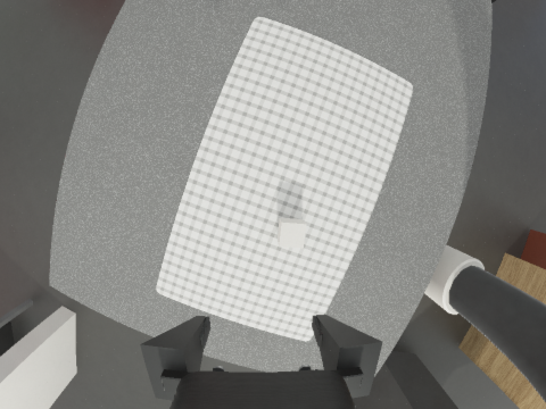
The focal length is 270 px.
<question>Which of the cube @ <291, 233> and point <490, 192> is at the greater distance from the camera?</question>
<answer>point <490, 192></answer>
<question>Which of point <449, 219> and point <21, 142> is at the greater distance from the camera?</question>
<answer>point <21, 142></answer>
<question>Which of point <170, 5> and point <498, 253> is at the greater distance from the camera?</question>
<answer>point <498, 253></answer>
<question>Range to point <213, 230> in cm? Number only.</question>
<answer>30.6</answer>
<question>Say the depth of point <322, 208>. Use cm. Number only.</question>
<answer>31.0</answer>
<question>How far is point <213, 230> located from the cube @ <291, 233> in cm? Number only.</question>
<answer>9.1</answer>
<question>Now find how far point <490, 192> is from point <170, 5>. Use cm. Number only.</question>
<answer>168.2</answer>
